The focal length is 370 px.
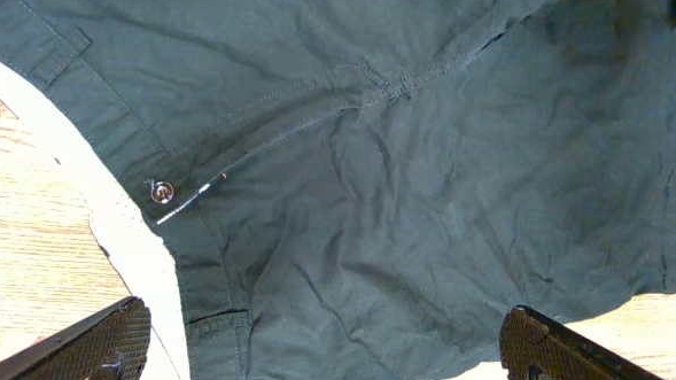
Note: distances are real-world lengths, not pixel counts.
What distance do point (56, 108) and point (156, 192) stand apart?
8.9 centimetres

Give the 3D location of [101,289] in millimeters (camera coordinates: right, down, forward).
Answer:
(-183, 77, 283)

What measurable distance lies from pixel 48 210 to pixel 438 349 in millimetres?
343

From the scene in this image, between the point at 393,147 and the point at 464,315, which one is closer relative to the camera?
the point at 393,147

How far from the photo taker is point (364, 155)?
30.3cm

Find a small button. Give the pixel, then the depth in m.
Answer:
(163, 192), 0.279 m

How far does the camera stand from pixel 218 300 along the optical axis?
300 millimetres

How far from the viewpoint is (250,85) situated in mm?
278

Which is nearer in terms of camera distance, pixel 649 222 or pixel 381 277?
pixel 381 277

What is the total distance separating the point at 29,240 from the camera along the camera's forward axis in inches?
10.54

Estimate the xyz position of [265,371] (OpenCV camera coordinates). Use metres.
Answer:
(-0.062, 0.156, 0.319)

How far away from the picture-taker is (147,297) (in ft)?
0.952

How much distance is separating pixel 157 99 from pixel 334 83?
0.132m

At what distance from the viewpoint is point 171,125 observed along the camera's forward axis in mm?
273

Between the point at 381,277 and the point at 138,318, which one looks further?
the point at 381,277

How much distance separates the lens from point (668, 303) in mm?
383

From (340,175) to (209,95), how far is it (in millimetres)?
117

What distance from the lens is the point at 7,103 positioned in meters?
0.251

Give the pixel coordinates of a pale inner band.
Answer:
(126, 243)
